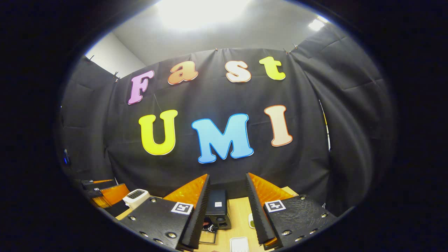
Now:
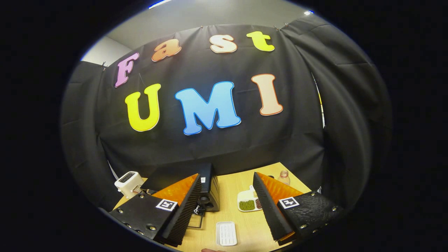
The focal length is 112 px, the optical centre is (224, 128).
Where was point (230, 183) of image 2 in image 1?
[240, 206]
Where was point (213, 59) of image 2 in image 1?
[229, 88]
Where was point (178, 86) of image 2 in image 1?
[195, 114]
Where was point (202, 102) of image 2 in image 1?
[218, 133]
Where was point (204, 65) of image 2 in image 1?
[220, 96]
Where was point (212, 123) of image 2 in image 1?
[227, 153]
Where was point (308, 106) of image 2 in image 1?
[316, 133]
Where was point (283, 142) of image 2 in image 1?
[291, 169]
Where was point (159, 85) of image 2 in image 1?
[175, 112]
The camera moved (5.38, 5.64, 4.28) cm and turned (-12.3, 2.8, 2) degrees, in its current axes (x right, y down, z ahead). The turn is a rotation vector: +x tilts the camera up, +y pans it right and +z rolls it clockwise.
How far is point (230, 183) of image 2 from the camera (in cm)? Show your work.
Same point in image 1: (240, 206)
Lens distortion: too large to triangulate
Estimated depth: about 58.5 cm
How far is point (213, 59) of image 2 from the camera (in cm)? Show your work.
Same point in image 1: (229, 88)
Lens distortion: too large to triangulate
Estimated depth: about 56.6 cm
